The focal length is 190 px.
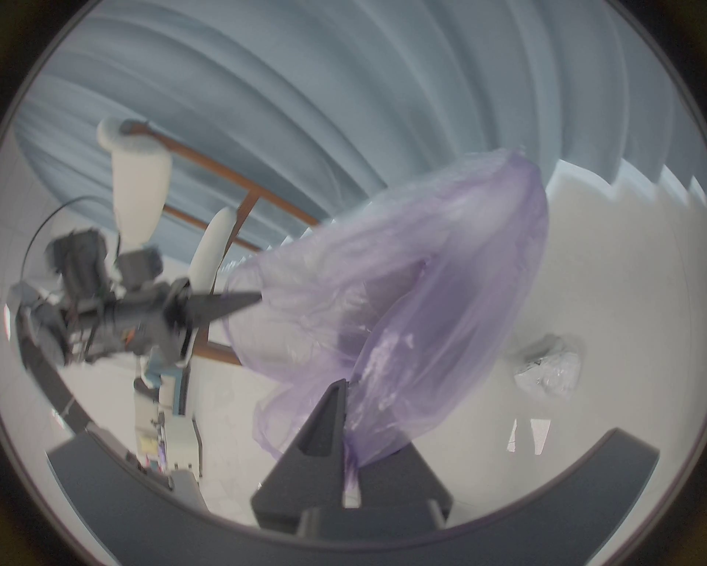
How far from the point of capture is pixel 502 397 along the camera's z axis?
276 millimetres

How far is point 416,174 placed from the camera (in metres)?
0.434

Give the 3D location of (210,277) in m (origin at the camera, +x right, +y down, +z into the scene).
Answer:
(-0.233, -0.010, 0.268)

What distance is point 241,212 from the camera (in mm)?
404

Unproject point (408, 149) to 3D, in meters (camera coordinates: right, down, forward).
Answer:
(0.127, -0.305, 0.368)

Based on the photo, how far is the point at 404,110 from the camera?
0.297m

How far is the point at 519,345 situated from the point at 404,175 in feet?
1.532

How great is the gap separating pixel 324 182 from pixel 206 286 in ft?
1.407

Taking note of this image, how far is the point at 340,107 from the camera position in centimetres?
28.0

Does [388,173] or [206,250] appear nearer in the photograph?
[206,250]

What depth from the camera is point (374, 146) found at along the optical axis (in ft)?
1.192

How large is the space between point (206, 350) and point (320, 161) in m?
0.530

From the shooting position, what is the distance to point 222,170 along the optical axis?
1.046 feet

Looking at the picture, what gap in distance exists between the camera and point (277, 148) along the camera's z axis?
0.398 m

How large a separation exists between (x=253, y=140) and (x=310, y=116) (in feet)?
0.565

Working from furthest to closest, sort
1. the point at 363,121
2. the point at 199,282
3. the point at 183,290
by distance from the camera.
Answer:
the point at 363,121, the point at 199,282, the point at 183,290

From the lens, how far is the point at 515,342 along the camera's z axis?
29.6 cm

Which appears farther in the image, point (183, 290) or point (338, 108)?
point (338, 108)

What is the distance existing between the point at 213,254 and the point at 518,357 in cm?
59.8

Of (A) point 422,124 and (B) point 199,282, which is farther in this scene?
(A) point 422,124

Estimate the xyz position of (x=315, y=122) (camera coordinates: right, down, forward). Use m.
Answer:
(-0.074, -0.322, 0.306)

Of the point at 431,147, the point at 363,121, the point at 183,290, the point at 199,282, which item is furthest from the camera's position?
the point at 431,147

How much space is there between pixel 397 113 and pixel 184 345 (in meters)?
0.489
